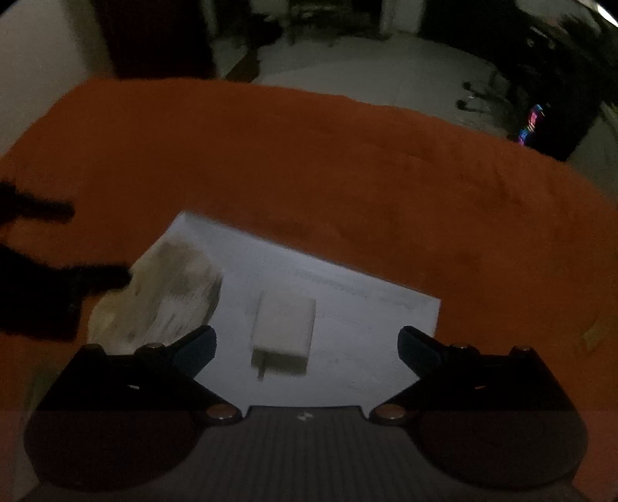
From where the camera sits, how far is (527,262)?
361mm

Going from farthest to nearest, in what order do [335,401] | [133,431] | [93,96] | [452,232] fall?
[93,96] → [452,232] → [335,401] → [133,431]

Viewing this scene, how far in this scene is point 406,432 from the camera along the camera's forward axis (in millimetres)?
50

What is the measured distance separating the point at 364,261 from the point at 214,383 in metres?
0.238

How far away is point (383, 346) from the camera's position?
0.954 ft

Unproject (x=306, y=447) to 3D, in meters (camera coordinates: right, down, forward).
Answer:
(0.001, 0.036, 0.048)

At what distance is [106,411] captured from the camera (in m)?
0.050

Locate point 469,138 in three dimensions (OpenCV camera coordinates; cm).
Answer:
(34.3, -25.8, 48.1)

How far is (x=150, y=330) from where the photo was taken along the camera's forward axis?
273mm

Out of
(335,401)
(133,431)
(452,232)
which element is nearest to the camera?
(133,431)

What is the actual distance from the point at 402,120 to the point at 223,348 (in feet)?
1.679

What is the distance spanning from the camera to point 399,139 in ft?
1.594

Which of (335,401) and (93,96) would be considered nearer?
(335,401)

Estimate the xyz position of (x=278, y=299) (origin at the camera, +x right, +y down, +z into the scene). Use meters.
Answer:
(-0.024, 0.035, 0.280)

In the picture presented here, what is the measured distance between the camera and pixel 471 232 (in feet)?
1.281

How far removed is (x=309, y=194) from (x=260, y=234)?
0.335 ft

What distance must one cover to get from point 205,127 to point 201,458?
61.6 cm

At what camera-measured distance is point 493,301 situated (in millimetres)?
335

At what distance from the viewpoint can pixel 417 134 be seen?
19.09 inches

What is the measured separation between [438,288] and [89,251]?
1.796ft

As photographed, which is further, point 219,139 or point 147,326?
point 219,139

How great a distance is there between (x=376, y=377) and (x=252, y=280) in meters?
0.172

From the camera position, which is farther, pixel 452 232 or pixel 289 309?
pixel 452 232
